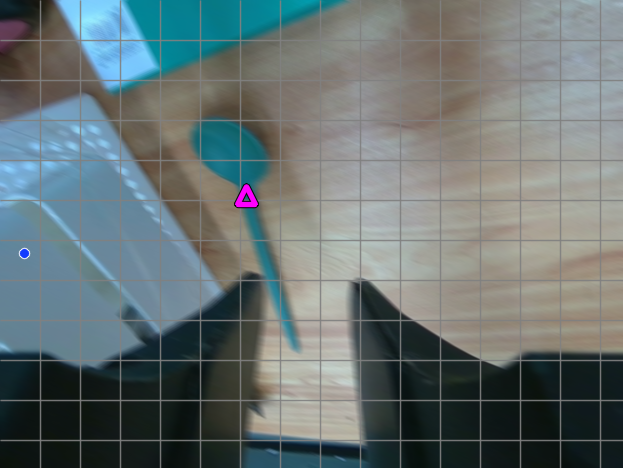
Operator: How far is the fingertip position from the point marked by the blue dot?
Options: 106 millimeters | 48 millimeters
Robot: 106 millimeters
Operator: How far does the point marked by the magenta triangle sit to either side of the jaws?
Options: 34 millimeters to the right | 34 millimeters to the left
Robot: 34 millimeters to the left
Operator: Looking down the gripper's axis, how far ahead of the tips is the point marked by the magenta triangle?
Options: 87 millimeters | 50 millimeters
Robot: 87 millimeters
